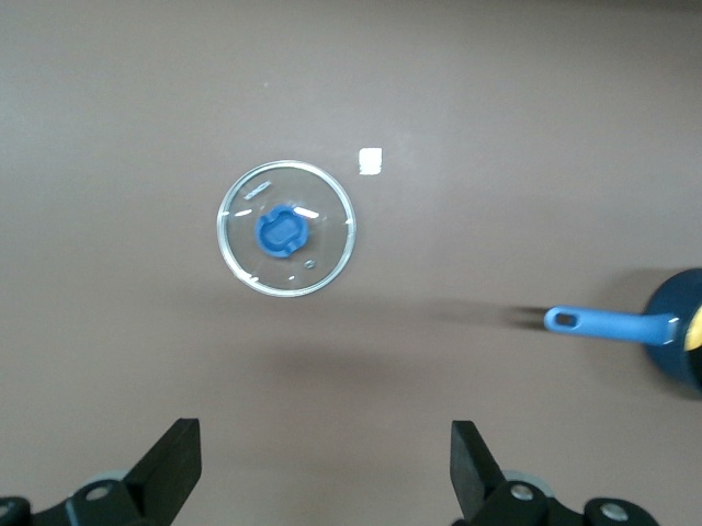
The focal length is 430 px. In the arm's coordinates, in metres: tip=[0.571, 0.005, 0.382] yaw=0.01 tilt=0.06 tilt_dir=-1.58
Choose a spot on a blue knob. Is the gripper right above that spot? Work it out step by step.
Blue knob: pixel (281, 229)
Going straight down, the gripper lands at: (347, 270)
Gap right in the picture ≈ -0.075 m
Gap up in the picture ≈ 0.057 m
Picture right, in the arm's axes = (cos(yaw), sin(yaw)) = (cos(0.01), sin(0.01)) = (1.000, 0.010)
Picture up, in the arm's axes = (-sin(yaw), cos(yaw)) = (-0.010, 1.000)
Move = gap right · picture right + gap up · picture up = -0.075 · (1.000, 0.010) + 0.057 · (-0.010, 1.000) = (-0.076, 0.056) m
New position = tip + move = (0.571, 0.005) + (-0.076, 0.056) = (0.495, 0.061) m
Distance to move = √((-0.076)² + 0.056²) = 0.094 m
Lined up (within 0.02 m)? 0.094 ≥ 0.02, so no
